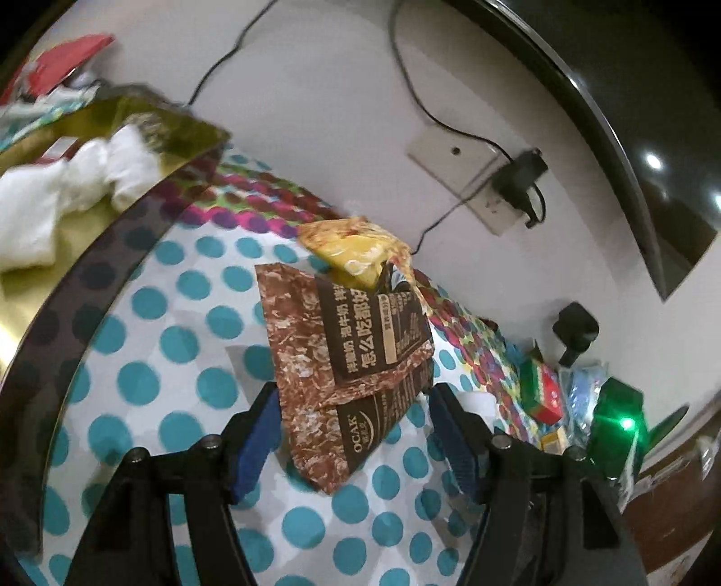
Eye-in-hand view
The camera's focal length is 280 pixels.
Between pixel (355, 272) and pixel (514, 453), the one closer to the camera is pixel (514, 453).
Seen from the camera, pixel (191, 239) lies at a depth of 17.8 centimeters.
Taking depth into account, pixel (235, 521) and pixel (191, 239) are 18.8 centimeters apart.
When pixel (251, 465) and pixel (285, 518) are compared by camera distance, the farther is pixel (285, 518).
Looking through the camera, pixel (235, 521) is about 9.3 centimeters away.
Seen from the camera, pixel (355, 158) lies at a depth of 31.0 centimeters.
